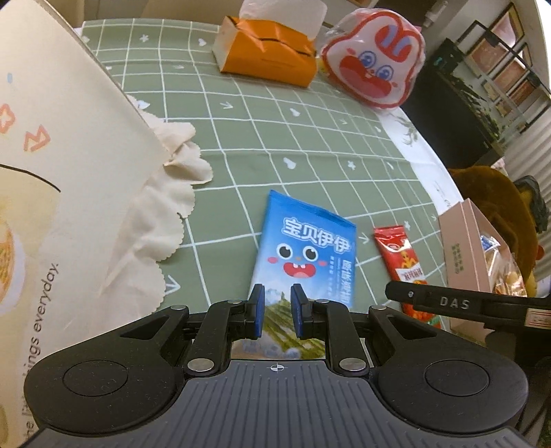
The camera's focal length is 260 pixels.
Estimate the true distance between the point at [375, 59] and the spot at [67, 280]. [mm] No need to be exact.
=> about 545 millimetres
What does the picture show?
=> A black gripper above a green gridded surface with colorful packets and boxes on it, next to a patterned, frilled sheet.
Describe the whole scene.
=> A black gripper reaches over a green surface with a grid of pale lines. A blue packet with a cartoon face lies in the middle, with an orange box and a red-pink face-shaped item further back. A patterned sheet with a frilled edge is on the left, and an open box with things in it is on the right.
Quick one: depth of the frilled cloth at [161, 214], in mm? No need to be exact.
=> about 172 millimetres
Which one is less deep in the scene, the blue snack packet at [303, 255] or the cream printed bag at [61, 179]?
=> the cream printed bag
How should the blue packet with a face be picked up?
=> Gently, without crushing or tearing it.
